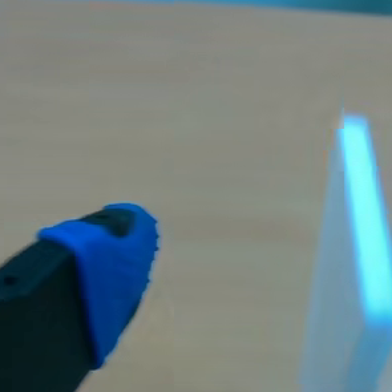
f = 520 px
Q1. Please tell me the depth of the spot at pixel (303,278) as seen from the camera.
A1. 9.9in

Q2. What distance separates the spot at pixel (303,278) from the spot at pixel (167,360)?
A2. 3.0in

Q3. Please tell me the depth of the spot at pixel (167,360) as seen from the camera.
A3. 8.9in

Q4. closest to cam between the spot at pixel (275,241) and the spot at pixel (16,304)?
A4. the spot at pixel (16,304)

